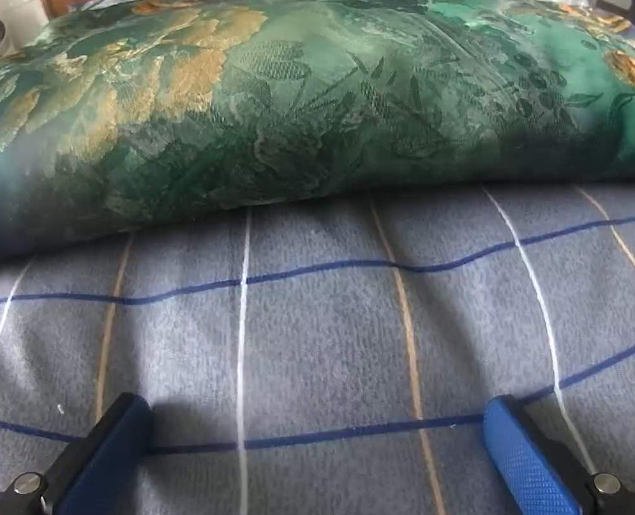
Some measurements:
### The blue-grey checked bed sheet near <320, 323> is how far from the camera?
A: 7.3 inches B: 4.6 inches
B

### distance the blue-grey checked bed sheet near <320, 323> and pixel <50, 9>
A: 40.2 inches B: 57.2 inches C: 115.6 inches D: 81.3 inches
D

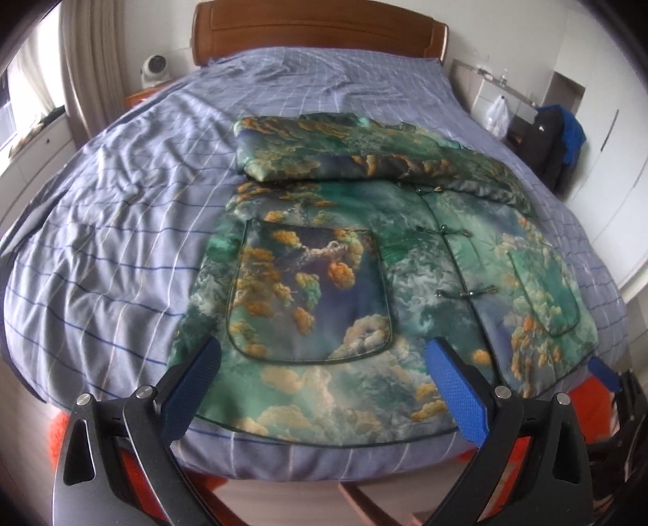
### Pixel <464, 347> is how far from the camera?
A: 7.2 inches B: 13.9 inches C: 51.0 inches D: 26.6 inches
A

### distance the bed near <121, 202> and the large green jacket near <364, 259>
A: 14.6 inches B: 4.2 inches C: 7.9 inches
A

